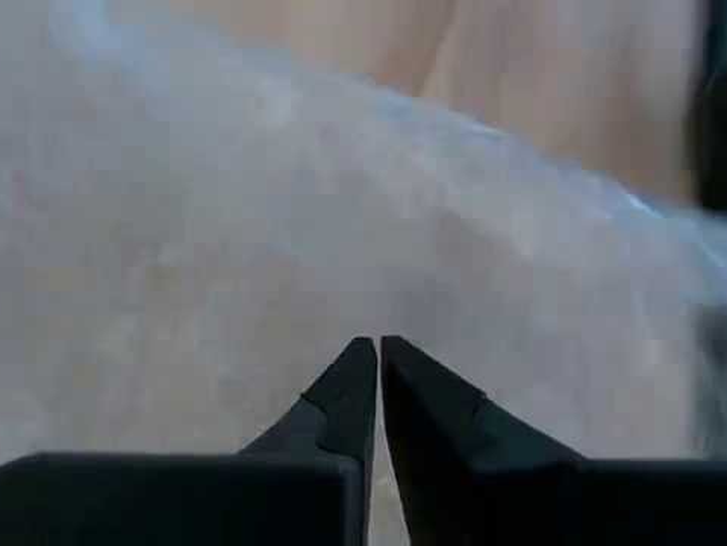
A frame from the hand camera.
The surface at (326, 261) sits 16 cm from the camera.
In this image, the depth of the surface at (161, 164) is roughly 15 cm.
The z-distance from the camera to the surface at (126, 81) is 15 cm.
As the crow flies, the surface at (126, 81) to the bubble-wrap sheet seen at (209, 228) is 6 cm.
